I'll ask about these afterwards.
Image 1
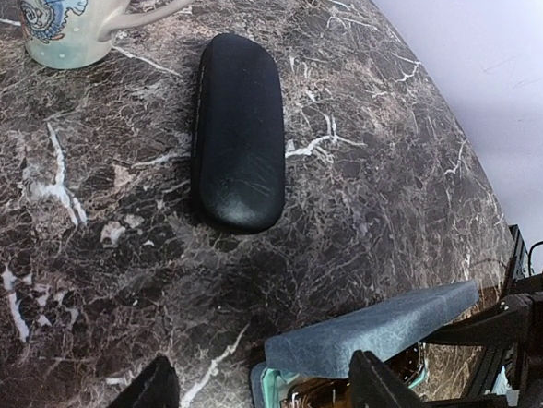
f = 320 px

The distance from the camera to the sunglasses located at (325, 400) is 165 mm.
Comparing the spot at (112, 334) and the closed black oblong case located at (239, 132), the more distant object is the closed black oblong case located at (239, 132).
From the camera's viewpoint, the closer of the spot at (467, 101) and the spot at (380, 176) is the spot at (380, 176).
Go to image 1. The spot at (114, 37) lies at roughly 191 mm from the camera.
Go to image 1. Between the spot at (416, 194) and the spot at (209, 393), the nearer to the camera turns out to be the spot at (209, 393).
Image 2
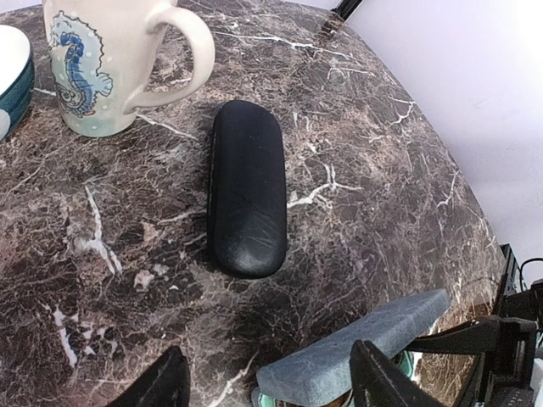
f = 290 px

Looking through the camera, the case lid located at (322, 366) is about 132 mm away.
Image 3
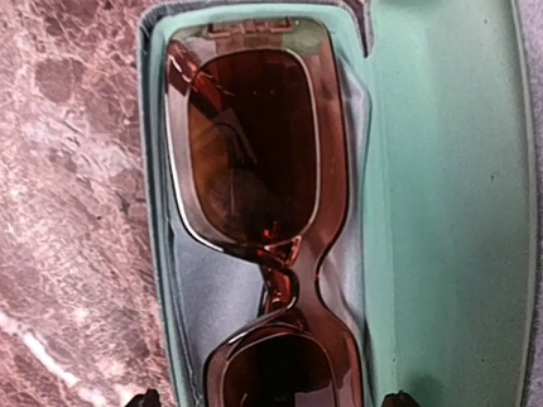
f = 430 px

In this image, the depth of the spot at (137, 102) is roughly 130 mm.
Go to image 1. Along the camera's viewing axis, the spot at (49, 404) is 111 mm out.
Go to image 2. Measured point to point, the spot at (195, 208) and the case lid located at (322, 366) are 151 mm apart.
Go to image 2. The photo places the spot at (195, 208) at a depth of 227 mm.
